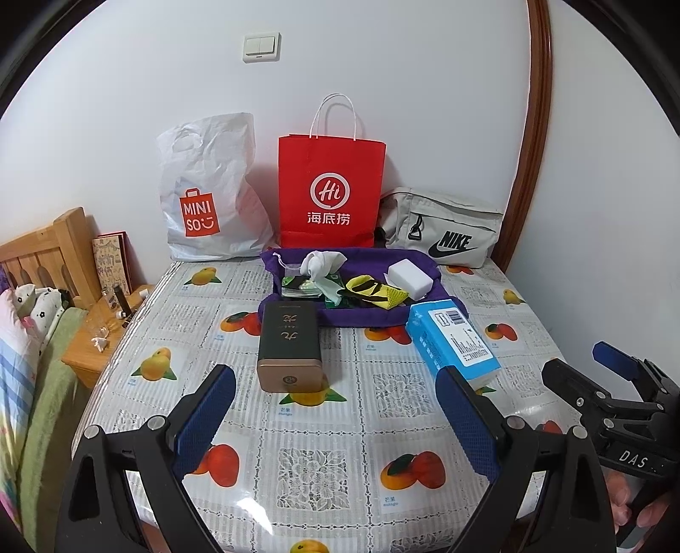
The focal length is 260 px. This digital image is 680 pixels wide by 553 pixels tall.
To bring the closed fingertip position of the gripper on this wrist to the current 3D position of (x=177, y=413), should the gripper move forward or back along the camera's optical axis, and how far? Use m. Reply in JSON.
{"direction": "back", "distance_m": 0.058}

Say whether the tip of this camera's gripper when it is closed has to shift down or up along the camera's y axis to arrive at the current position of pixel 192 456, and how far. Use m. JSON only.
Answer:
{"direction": "down", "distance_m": 0.020}

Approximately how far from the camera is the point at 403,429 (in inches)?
11.83

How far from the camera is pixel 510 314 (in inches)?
20.12

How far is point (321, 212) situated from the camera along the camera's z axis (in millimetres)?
572

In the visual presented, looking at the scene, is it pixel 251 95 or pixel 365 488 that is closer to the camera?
pixel 365 488

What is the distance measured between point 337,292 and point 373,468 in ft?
0.934

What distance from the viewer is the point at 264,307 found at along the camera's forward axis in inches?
14.77

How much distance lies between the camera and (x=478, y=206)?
1.947ft

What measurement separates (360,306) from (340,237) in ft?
0.761

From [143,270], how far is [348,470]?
35.10 inches

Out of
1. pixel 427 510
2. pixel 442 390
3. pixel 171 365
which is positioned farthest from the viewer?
pixel 171 365

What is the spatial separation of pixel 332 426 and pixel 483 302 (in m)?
0.450

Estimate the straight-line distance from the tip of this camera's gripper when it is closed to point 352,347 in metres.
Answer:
0.285

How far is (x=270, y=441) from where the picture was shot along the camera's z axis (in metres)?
0.273

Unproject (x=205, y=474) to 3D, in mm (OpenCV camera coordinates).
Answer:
(-151, 208, 222)

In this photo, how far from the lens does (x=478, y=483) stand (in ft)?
0.762

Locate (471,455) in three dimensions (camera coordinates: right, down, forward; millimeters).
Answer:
(49, 58, 72)

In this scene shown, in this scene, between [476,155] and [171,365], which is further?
[476,155]

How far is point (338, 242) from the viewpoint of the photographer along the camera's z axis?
0.616 metres

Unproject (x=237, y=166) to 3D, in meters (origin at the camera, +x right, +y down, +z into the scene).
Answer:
(-0.190, -0.249, 0.437)

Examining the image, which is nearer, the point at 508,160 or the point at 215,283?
the point at 215,283

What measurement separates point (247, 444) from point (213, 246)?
0.414 metres

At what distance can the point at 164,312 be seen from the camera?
0.421 metres

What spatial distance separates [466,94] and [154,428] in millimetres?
852

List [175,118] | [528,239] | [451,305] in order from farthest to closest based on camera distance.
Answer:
[528,239] > [175,118] > [451,305]

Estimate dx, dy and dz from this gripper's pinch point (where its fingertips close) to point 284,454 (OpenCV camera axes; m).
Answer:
(-0.060, 0.152, 0.132)
